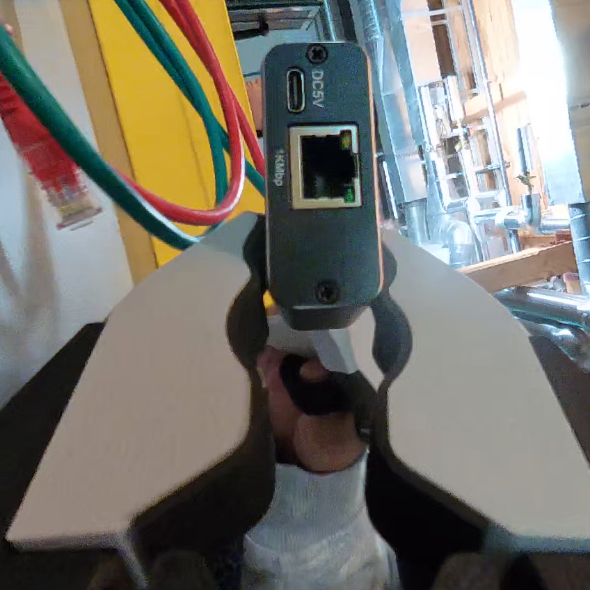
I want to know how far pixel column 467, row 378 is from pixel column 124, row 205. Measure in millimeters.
96 millimeters

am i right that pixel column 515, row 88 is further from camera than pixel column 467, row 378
yes

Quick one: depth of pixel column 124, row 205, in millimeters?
142 millimeters

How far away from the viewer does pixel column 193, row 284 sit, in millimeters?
106 millimeters

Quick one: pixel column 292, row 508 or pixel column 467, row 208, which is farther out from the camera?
pixel column 467, row 208

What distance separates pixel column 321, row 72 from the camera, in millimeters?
106 millimeters

